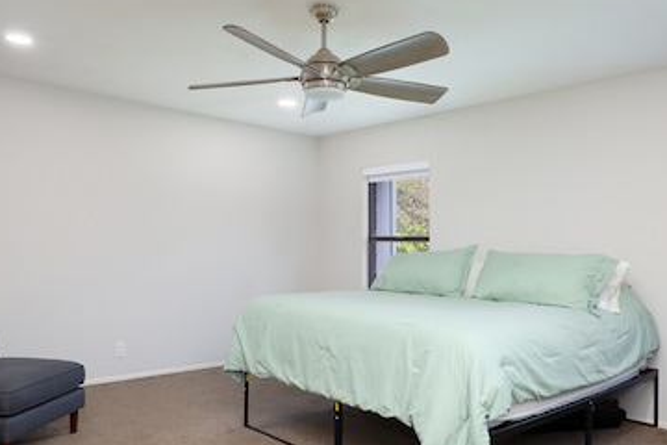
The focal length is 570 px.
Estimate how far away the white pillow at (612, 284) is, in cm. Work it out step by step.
Opposite edges: (619, 260), (608, 312)
Physical span ≈ 33.7 cm
Apparent span = √((619 − 608)² + (312 − 260)²) = 53 px
Depth = focal length × physical span ÷ apparent span = 570 × 33.7 ÷ 53 = 362.4 cm
